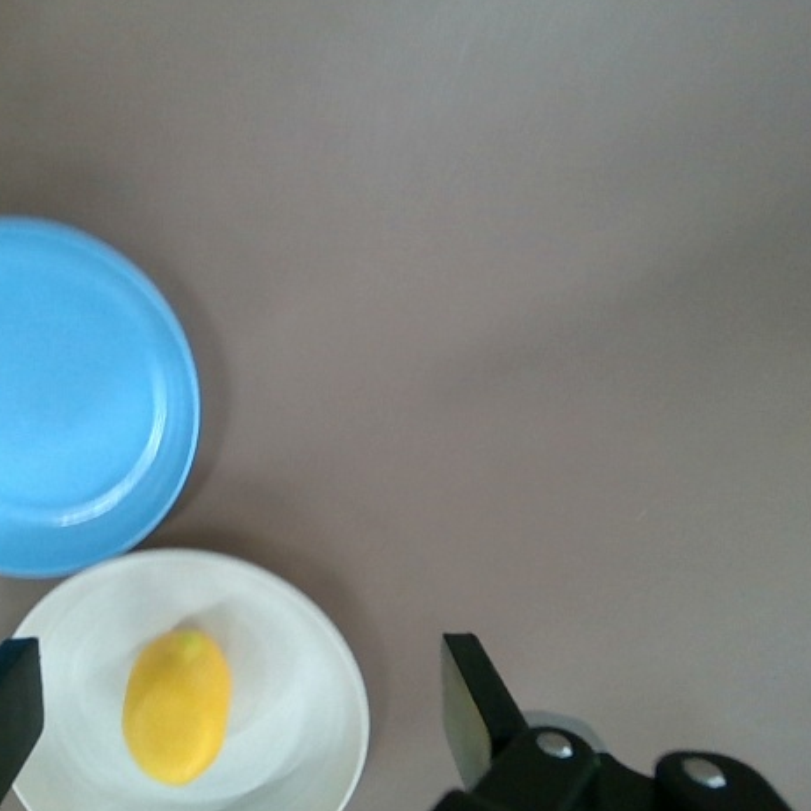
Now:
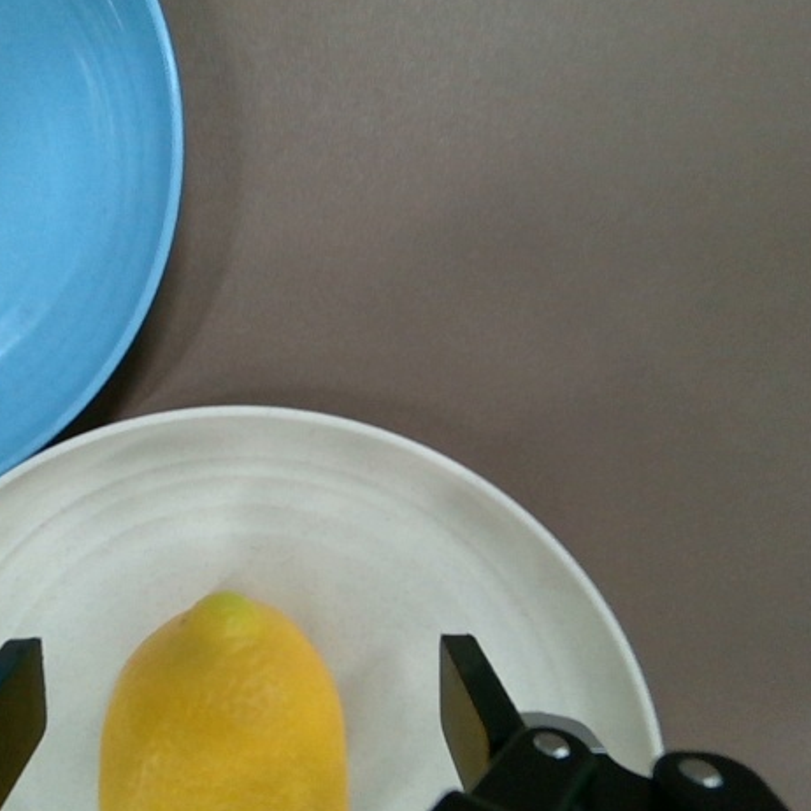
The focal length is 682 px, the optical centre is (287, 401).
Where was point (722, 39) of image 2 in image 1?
[475, 397]
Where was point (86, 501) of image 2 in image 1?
[129, 577]
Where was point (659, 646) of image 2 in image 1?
[395, 674]
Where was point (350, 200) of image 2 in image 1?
[277, 445]
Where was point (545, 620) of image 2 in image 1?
[331, 660]
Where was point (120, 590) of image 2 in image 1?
[138, 614]
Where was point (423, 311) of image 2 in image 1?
[305, 503]
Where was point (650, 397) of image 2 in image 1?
[410, 560]
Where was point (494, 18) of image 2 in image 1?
[363, 368]
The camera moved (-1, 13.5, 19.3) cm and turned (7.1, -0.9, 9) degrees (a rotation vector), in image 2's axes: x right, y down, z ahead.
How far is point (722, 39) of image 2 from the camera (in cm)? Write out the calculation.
In image 1: (475, 397)
Lens distortion: small
Corrected for the turn = (475, 397) rotated by (-7.1, 0.9, -9) degrees = (491, 451)
Parallax in y = 451 − 39 = 412 px
Pixels from centre = 451 − 401 = 50 px
Depth = (focal length × move down − pixels from centre × move ahead) / parallax = (682 × 13.5 − 50 × 19.3) / 412 = (9207 − 965) / 412 = 8242 / 412 = 20.0 cm
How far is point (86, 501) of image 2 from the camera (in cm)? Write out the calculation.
In image 1: (129, 577)
Lens distortion: small
Corrected for the turn = (129, 577) rotated by (-7.1, 0.9, -9) degrees = (171, 693)
Parallax in y = 693 − 501 = 192 px
Pixels from centre = 693 − 401 = 292 px
Depth = (focal length × move down − pixels from centre × move ahead) / parallax = (682 × 13.5 − 292 × 19.3) / 192 = (9207 − 5635.6) / 192 = 3571.4 / 192 = 18.6 cm
